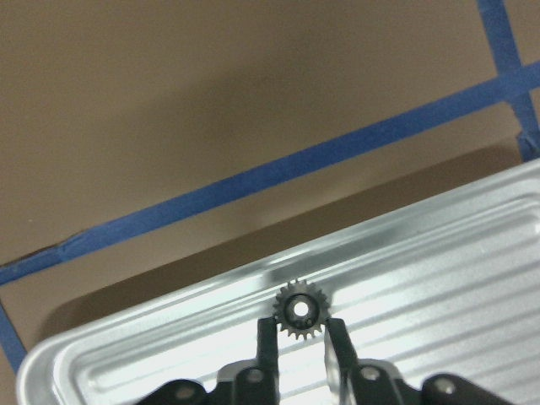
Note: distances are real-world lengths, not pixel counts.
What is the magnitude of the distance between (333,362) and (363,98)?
0.102m

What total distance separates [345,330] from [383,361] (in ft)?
0.100

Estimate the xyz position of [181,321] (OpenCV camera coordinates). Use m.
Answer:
(-0.040, 0.053, 0.174)

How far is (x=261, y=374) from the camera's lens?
0.114 meters

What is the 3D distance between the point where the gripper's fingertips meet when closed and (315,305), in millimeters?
17

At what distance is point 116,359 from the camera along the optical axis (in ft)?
0.580

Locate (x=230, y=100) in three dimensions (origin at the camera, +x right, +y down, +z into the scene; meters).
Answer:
(-0.017, -0.042, 0.164)

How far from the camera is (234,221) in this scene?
6.68 inches

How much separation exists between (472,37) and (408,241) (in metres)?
0.086

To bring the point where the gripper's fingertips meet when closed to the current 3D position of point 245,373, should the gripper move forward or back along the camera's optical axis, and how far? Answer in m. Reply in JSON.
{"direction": "back", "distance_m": 0.046}

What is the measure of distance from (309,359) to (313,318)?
0.028 metres

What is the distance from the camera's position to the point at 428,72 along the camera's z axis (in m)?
0.159

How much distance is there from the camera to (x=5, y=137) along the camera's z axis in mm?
169

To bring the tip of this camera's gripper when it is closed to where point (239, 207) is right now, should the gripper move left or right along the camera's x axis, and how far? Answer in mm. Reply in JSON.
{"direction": "left", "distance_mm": 26}

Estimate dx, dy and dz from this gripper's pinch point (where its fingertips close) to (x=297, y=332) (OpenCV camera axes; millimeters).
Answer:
(-1, -5, -2)

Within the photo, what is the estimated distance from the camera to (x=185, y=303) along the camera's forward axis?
0.566ft

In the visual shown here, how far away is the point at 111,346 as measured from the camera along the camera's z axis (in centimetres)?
17.6

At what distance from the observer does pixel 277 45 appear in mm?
160

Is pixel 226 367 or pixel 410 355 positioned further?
pixel 410 355

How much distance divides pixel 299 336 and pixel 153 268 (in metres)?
0.071

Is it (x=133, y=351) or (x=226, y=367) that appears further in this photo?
(x=133, y=351)

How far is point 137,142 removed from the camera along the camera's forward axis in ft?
0.548

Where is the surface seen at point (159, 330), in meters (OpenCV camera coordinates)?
(-0.050, 0.057, 0.175)
